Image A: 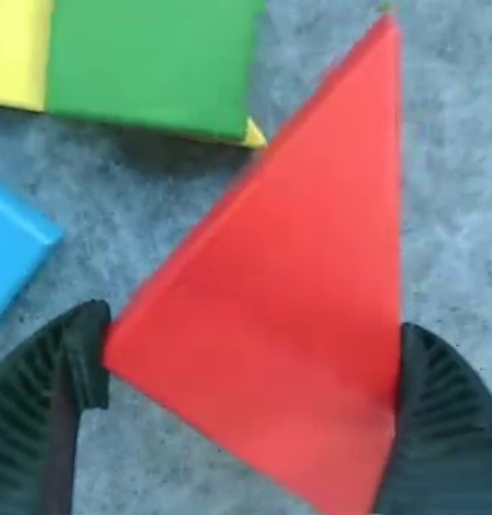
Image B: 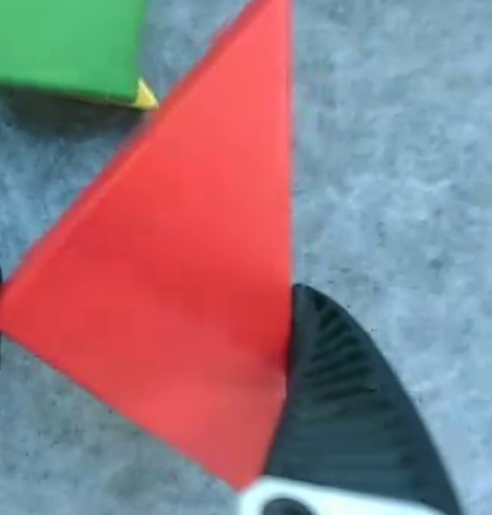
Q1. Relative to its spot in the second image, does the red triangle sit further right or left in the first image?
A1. right

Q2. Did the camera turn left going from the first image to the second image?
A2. no

